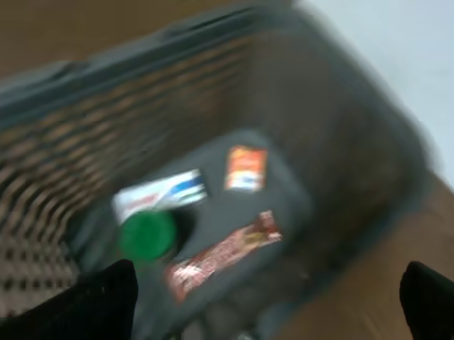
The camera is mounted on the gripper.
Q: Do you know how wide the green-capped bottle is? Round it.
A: Around 0.07 m, I'd say.
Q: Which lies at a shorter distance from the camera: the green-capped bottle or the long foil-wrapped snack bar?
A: It looks like the green-capped bottle is nearer.
